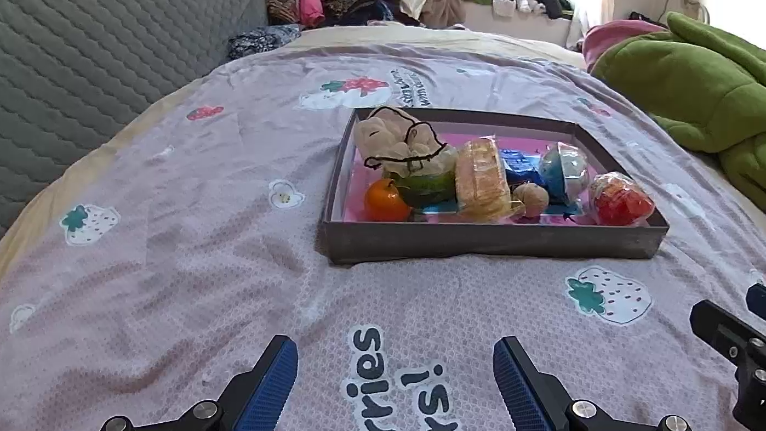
Width-wise, the wrapped biscuit pack comes in at 4.0 cm.
Relative to the camera, the walnut sits at a depth of 26.6 cm.
